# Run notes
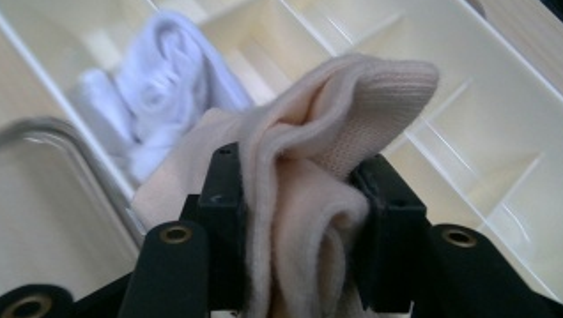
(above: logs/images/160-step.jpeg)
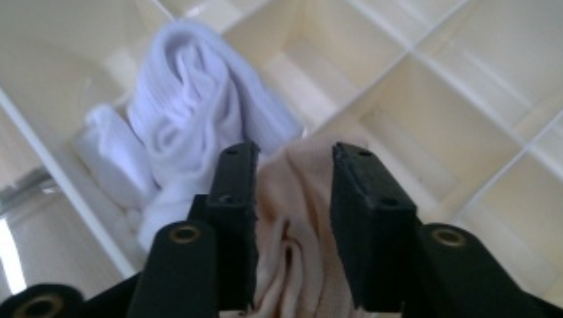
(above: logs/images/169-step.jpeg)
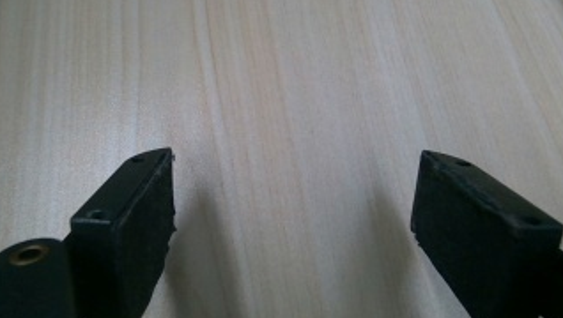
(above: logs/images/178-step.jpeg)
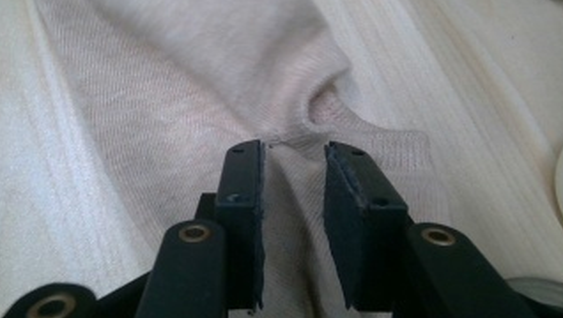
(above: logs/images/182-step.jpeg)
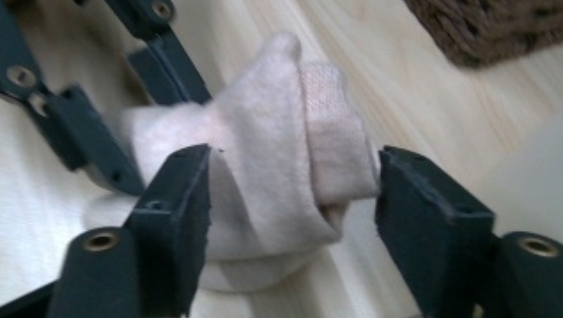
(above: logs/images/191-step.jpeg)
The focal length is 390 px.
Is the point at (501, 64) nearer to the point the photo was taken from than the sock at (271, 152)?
nope

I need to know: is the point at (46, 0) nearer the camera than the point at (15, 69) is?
nope

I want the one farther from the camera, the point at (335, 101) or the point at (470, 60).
the point at (470, 60)

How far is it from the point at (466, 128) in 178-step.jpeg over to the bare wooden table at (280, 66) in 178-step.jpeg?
6.3 centimetres

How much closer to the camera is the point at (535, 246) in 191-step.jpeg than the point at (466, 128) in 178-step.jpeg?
6.1 centimetres

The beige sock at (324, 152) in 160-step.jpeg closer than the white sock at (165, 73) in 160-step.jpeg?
yep

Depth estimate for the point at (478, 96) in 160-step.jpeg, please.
23.0 centimetres

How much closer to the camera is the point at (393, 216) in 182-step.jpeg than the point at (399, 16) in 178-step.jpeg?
7.0 centimetres

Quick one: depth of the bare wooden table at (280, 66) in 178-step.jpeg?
13.0 centimetres

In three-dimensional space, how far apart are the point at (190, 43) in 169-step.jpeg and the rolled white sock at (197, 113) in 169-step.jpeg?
2.9 centimetres

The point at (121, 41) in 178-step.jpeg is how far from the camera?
13.0 centimetres

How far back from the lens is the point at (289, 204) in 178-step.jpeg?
11.4 centimetres

